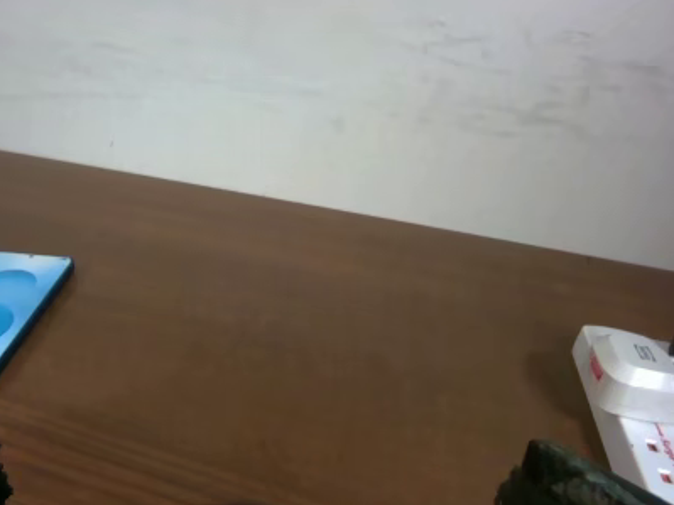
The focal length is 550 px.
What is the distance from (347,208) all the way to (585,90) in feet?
0.837

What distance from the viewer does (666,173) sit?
572 mm

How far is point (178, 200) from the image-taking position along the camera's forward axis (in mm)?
598

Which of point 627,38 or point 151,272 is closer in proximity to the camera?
point 151,272

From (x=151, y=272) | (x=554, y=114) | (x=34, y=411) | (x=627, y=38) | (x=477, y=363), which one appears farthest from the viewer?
(x=554, y=114)

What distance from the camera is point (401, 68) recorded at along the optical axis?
1.824 ft

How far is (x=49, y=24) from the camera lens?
1.892 feet

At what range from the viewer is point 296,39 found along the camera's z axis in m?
0.555

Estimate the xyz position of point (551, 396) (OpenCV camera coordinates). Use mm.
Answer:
(148, 101, 405)

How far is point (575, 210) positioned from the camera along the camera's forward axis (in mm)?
599

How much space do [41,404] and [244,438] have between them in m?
0.126

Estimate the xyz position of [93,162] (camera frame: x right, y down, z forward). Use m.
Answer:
(-0.300, -0.111, 0.644)

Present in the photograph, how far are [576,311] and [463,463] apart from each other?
0.777 ft

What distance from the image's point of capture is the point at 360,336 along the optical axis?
1.403 ft

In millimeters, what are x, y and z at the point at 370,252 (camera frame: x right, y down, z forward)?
(31, 0, 553)

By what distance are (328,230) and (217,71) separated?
8.22 inches

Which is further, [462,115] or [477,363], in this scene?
[462,115]

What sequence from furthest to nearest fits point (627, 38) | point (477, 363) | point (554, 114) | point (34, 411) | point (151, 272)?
point (554, 114) > point (627, 38) > point (151, 272) > point (477, 363) > point (34, 411)

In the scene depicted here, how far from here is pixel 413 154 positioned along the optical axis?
59.4 cm

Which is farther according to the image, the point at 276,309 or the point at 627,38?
the point at 627,38

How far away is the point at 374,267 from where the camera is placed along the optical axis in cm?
52.6

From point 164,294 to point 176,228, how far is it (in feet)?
0.390

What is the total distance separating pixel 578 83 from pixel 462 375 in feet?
1.019
